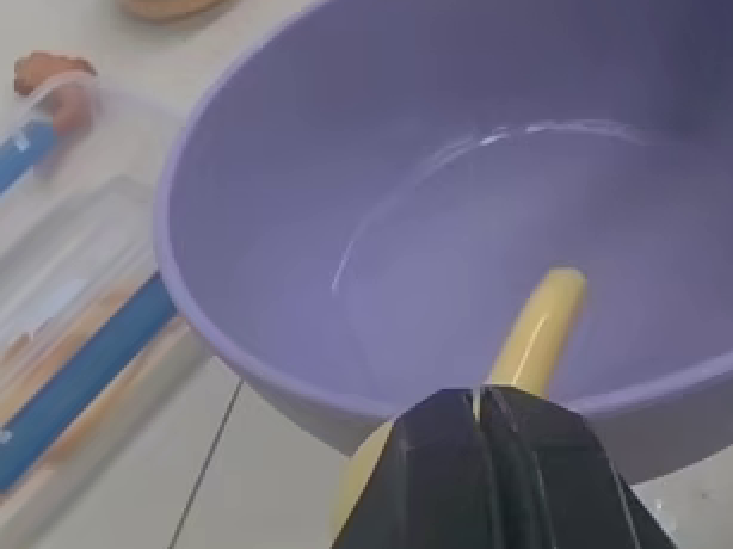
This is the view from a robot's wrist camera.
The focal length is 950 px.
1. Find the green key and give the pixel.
There isn't a green key in this view.
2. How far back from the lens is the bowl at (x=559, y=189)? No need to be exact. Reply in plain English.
Estimated at 21 centimeters.
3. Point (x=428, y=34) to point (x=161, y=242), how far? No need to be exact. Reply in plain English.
roughly 9 centimeters
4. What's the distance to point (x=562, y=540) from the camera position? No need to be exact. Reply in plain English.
Point (x=562, y=540) sits about 6 centimeters away.
